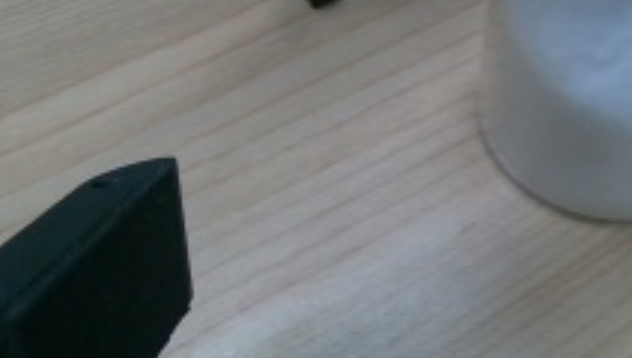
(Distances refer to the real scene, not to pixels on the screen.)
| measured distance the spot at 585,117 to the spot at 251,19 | 8 centimeters |
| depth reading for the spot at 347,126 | 13 centimeters |
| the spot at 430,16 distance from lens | 14 centimeters |
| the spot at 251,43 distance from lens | 14 centimeters |
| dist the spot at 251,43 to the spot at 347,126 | 3 centimeters |
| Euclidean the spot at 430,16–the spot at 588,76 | 6 centimeters |
